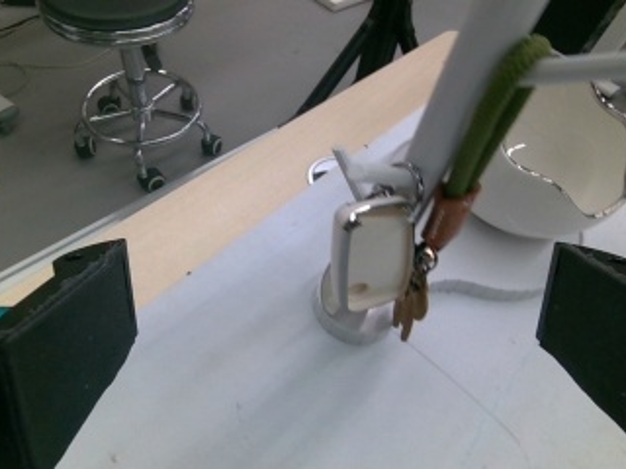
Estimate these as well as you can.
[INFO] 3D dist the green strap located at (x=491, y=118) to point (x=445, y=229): 5.8 centimeters.
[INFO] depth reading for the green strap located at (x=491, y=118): 14.5 centimeters.
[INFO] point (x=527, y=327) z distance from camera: 30.5 centimeters.
